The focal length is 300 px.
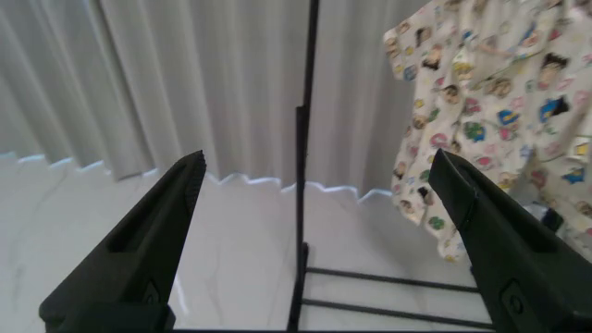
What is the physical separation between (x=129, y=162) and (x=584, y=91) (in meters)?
1.763

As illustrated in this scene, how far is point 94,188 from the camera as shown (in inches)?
60.59

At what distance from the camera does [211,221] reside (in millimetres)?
1386

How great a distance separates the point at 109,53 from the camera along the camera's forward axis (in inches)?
49.90

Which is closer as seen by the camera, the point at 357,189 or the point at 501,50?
the point at 501,50

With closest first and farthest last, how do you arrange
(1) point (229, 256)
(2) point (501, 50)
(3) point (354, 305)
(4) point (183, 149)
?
(2) point (501, 50)
(3) point (354, 305)
(1) point (229, 256)
(4) point (183, 149)

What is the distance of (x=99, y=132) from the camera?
57.97 inches

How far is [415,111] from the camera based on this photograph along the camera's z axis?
795 mm

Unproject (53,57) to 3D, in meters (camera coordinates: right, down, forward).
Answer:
(-1.116, -0.518, 1.352)

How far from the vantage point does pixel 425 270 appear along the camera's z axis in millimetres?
1207

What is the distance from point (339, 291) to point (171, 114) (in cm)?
107.8

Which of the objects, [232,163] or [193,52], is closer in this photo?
[193,52]

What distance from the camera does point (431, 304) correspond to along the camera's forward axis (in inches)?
42.68

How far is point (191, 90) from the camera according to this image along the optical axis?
1.362 metres

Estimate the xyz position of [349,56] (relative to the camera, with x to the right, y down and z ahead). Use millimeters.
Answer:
(228, -466, 1229)

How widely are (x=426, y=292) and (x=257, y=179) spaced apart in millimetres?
953

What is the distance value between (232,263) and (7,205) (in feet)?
3.852

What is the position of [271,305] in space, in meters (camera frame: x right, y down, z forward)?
(-0.082, 0.494, 1.075)

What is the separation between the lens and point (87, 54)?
1286 mm

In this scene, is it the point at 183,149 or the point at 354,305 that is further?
the point at 183,149

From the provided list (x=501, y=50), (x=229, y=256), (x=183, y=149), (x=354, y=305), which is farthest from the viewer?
(x=183, y=149)

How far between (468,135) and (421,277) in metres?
0.711

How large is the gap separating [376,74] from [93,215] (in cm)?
143.8
